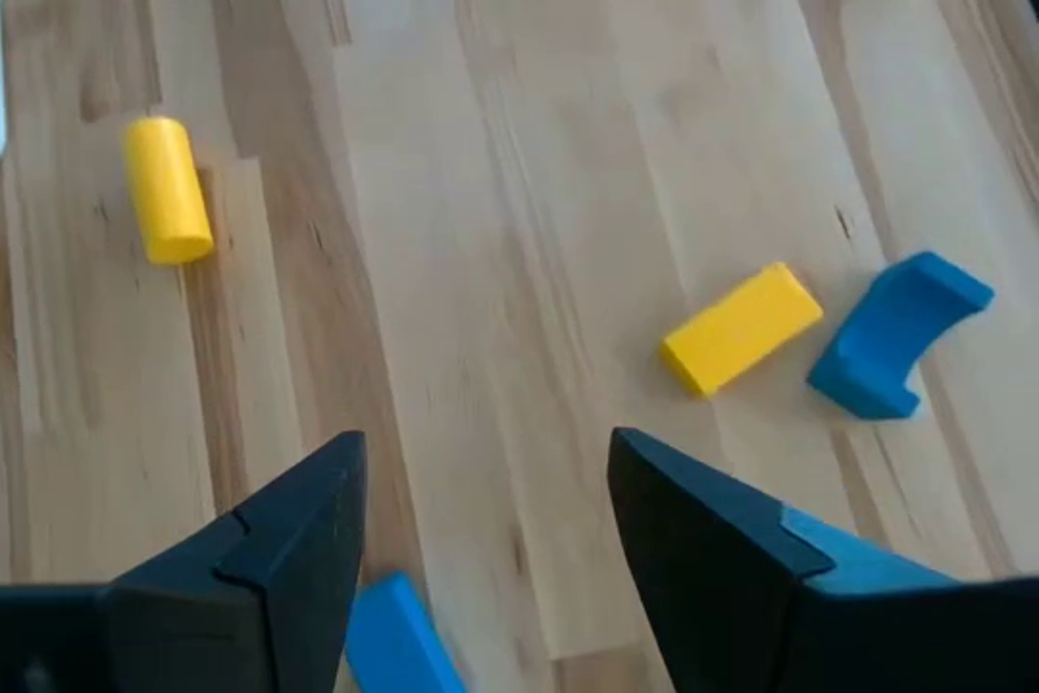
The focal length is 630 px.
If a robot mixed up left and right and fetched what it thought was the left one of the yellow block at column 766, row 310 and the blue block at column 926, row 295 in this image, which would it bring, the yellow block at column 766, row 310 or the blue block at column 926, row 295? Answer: The blue block
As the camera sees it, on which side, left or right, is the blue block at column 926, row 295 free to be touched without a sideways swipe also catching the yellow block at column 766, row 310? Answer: Right
